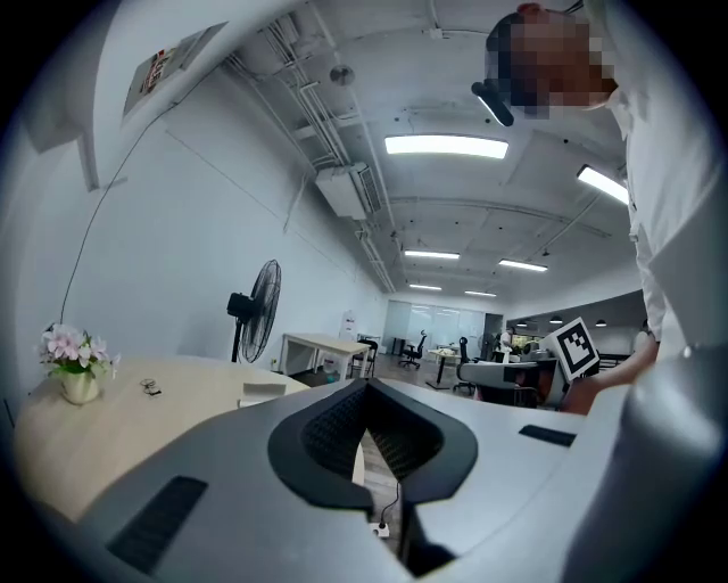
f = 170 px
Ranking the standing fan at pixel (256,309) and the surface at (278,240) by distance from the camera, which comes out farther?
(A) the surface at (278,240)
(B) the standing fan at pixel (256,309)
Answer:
(A) the surface at (278,240)
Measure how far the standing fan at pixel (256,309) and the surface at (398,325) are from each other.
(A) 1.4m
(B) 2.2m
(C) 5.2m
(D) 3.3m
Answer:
(C) 5.2m
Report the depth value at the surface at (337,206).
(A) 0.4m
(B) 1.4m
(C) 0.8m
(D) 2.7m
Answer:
(D) 2.7m
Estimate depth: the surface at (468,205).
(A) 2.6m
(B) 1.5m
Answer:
(A) 2.6m
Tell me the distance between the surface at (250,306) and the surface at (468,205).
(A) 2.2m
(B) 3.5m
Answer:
(B) 3.5m
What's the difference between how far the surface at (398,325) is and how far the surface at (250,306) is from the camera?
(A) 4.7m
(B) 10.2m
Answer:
(A) 4.7m
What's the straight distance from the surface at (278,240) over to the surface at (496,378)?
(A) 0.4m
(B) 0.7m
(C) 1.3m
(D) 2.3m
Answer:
(D) 2.3m
